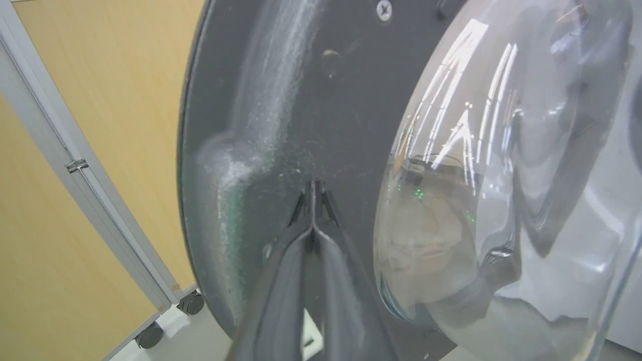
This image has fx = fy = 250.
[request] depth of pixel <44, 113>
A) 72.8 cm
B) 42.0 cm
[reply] B
